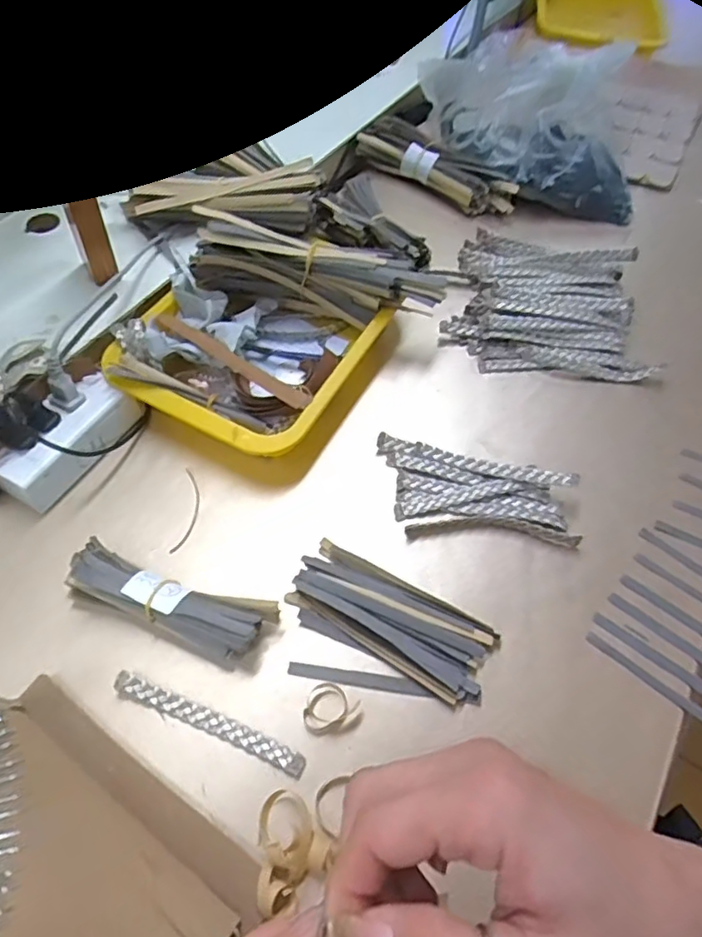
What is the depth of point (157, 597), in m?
0.41
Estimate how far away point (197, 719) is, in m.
0.40
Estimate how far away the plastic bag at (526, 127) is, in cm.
69.8
